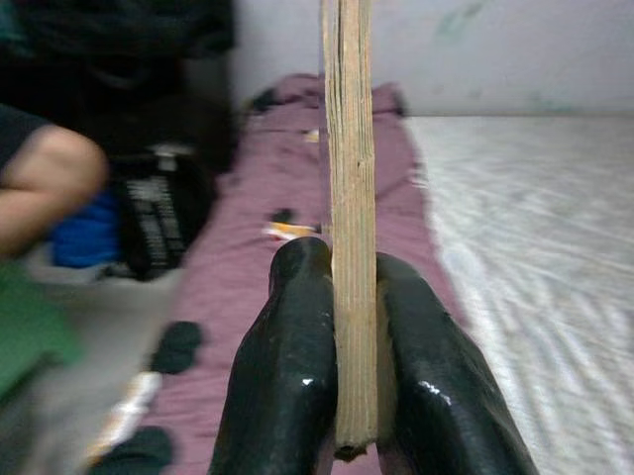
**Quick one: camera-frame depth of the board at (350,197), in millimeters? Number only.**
78

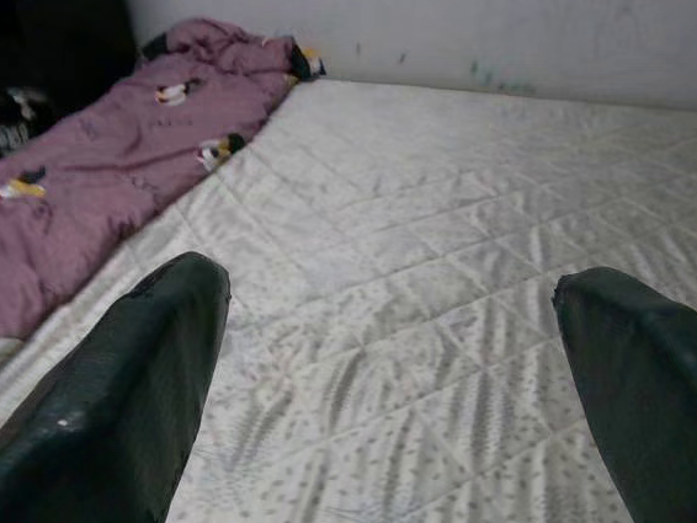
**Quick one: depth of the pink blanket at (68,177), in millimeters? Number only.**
856

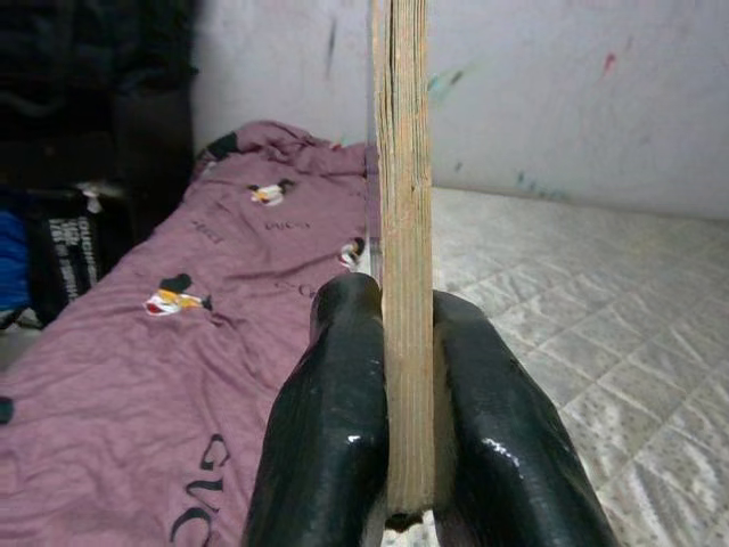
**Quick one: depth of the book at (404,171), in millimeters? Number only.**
78

